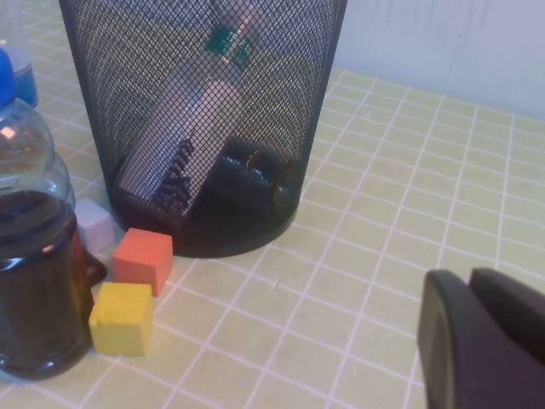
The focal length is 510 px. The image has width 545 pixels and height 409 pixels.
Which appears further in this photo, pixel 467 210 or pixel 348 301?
pixel 467 210

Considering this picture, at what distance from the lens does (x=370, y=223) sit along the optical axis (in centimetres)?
51.9

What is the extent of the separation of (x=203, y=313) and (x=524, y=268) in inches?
11.77

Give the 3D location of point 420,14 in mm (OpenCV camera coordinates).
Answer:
(202, -271, 704)

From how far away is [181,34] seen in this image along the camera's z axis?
33.5cm

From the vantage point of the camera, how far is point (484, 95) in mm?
730

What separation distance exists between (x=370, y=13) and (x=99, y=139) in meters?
0.465

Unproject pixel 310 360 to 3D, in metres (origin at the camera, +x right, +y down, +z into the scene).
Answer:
(0.030, 0.109, 0.388)

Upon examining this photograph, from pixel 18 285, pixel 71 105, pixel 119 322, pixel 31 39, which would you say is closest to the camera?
pixel 18 285

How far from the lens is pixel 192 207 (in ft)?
1.416

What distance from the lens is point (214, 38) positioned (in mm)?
337

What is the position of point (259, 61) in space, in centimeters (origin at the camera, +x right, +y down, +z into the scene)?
(-0.8, -10.6, 35.8)

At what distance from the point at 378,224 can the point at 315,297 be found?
123 millimetres

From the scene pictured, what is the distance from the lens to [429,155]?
0.626 meters

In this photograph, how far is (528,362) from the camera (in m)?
0.079

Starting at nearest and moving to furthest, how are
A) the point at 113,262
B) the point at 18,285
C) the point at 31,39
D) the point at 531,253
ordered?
1. the point at 18,285
2. the point at 113,262
3. the point at 531,253
4. the point at 31,39

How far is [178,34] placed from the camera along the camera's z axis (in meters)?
0.335

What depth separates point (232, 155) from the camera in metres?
0.403

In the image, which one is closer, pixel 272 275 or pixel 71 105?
pixel 272 275

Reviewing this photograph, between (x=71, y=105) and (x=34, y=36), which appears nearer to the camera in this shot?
(x=71, y=105)

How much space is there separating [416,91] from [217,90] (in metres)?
0.484

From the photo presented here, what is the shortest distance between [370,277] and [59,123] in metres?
0.414

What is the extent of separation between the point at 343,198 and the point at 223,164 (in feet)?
0.606
